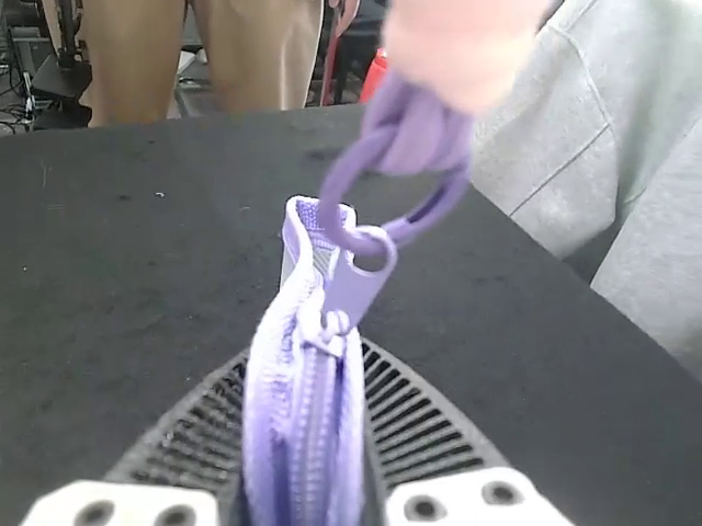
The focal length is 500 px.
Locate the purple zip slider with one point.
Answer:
(357, 283)

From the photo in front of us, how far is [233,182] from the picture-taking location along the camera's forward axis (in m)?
0.510

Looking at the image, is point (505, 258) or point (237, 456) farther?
point (505, 258)

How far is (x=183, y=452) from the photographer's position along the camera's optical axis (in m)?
0.089

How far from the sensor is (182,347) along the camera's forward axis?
0.356m

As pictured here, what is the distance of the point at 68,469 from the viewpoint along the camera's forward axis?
0.934 ft

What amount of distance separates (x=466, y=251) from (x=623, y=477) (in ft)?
0.754

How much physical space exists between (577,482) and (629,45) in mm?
467

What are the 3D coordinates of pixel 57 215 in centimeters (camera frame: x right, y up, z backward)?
(-24.8, 3.6, -43.1)

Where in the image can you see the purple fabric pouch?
[302,429]

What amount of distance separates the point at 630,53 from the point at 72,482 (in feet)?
2.118

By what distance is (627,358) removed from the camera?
1.398 feet

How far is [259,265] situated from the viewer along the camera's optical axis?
429mm

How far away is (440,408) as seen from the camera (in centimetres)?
10.0

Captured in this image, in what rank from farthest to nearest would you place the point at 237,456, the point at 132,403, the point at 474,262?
the point at 474,262 → the point at 132,403 → the point at 237,456

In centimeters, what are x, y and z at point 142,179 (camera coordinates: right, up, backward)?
(-19.8, 7.6, -48.7)

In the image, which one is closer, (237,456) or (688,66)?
(237,456)

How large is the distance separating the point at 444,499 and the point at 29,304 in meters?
0.375

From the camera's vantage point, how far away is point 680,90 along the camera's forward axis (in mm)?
517
